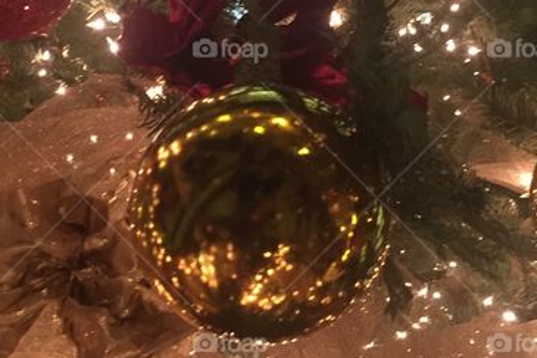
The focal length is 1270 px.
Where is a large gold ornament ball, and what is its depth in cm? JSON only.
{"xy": [258, 214], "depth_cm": 54.0}
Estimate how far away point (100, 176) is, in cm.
66.4
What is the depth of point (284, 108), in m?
0.551
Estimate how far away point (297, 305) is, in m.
0.551
